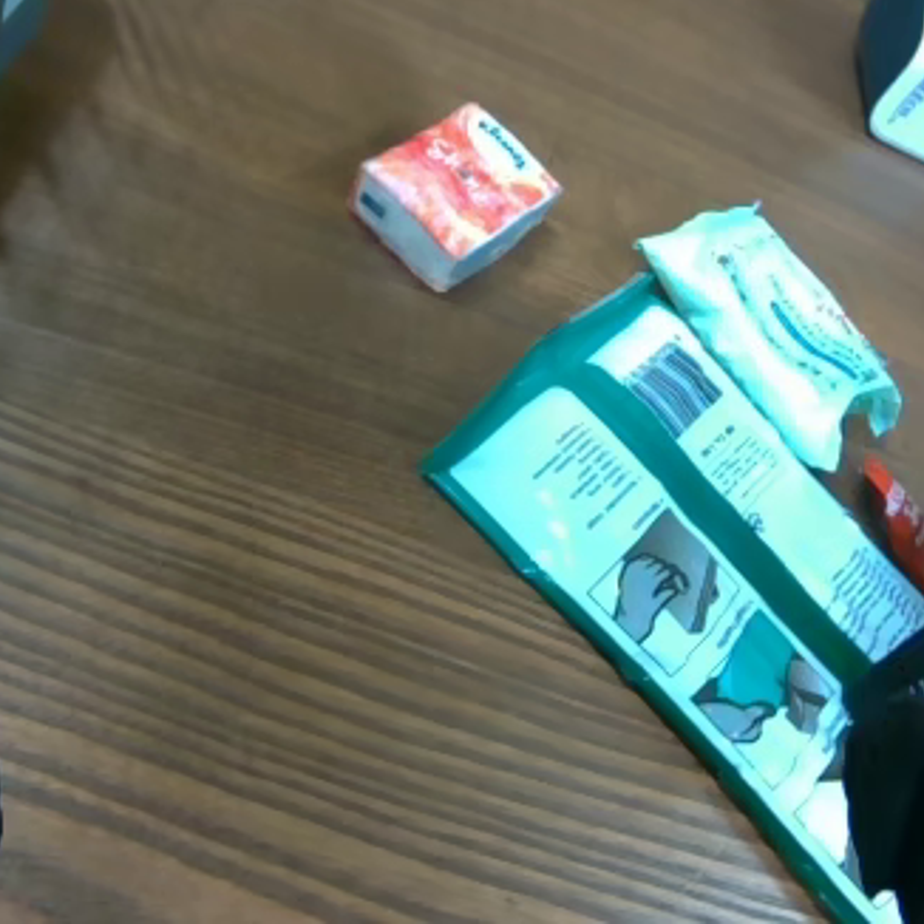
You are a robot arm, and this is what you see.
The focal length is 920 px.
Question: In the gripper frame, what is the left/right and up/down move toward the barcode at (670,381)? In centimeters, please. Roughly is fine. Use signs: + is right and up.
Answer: 9, -7

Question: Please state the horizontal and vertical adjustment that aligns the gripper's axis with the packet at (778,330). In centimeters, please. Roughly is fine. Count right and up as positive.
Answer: 14, -6

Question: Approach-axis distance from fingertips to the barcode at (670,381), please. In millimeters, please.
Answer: 259

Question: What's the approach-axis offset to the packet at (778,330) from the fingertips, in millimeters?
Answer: 291

